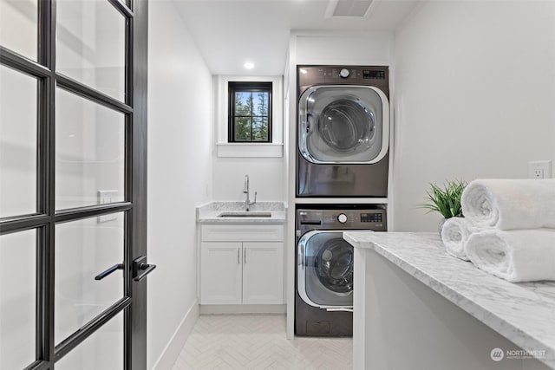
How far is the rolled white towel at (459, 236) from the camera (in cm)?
91.3
